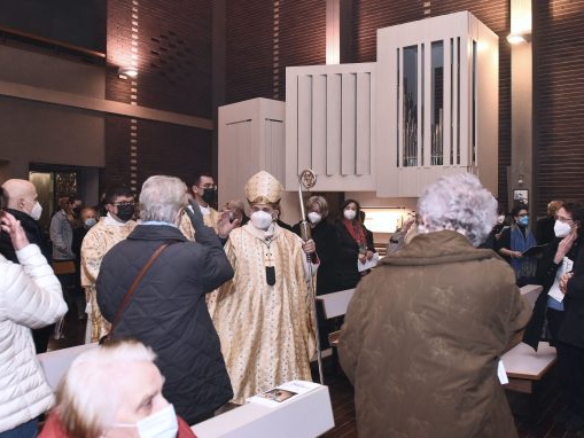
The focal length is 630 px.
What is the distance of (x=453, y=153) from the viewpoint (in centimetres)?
774

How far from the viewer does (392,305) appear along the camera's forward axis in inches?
70.3

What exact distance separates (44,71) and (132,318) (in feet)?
27.1

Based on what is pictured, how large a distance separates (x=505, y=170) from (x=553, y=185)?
632 millimetres

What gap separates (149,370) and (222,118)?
876 centimetres

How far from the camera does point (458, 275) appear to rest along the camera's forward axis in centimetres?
170

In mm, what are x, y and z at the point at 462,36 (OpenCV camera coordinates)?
(2094, -2242, 7701)

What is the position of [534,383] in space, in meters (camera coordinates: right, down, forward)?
(1.73, 1.17, 4.48)

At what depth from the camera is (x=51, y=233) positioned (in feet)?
25.6

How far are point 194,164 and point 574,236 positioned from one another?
28.7 feet

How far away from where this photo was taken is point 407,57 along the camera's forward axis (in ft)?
27.2

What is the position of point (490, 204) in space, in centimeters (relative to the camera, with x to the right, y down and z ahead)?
(59, -4, 186)

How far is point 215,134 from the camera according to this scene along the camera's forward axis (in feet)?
37.9

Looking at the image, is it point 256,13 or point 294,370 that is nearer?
point 294,370

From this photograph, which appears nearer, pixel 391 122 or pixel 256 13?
pixel 391 122

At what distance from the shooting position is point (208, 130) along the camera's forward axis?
11950mm

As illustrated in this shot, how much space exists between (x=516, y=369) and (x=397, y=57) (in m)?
5.52

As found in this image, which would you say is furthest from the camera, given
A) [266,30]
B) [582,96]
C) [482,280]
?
[266,30]

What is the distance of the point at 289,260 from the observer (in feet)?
11.3

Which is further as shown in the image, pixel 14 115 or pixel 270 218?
pixel 14 115

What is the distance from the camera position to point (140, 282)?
2.28 m

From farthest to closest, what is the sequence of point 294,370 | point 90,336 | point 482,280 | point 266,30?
point 266,30 → point 90,336 → point 294,370 → point 482,280

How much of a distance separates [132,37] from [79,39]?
0.86 m
